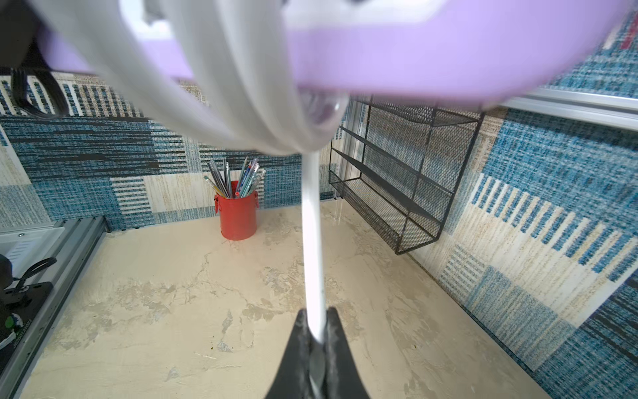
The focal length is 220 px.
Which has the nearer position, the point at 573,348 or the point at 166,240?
the point at 573,348

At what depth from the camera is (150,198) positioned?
63.8cm

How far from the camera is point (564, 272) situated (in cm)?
34.2

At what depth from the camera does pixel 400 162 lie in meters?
0.569

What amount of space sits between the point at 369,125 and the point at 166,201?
64.2 centimetres

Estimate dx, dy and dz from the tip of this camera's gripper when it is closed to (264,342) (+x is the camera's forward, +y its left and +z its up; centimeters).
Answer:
(27.9, 8.7, -17.6)

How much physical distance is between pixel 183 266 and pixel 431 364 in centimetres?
51.1

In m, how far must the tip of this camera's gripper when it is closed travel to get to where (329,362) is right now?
0.029

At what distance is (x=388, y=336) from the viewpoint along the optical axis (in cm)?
40.2

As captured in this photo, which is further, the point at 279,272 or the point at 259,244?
the point at 259,244

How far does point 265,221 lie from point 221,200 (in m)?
0.156

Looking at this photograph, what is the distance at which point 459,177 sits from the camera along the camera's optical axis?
1.445ft

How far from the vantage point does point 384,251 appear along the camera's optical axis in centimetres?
59.5

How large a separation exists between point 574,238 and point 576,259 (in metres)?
0.028

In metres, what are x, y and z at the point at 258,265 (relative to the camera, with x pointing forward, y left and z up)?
(0.515, 0.131, -0.146)

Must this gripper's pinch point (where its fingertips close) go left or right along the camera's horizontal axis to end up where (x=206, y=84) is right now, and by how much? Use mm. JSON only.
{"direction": "left", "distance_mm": 19}

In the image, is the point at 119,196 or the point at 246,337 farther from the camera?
the point at 119,196

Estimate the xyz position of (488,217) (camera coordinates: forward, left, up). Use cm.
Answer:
(43.0, -33.2, -3.6)

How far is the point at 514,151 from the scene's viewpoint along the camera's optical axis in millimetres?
381

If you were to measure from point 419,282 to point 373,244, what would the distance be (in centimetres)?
14.2

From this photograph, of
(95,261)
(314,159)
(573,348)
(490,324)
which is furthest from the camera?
(95,261)

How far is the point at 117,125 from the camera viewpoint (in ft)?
1.760

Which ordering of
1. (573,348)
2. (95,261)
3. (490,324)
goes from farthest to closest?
(95,261)
(490,324)
(573,348)

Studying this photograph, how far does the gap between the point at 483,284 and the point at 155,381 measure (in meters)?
0.583

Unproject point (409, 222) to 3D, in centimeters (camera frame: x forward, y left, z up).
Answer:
(58.1, -24.4, -6.1)

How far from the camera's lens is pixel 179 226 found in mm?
604

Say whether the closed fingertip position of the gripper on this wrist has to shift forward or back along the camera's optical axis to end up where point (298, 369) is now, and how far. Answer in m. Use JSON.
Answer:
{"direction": "back", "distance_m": 0.031}
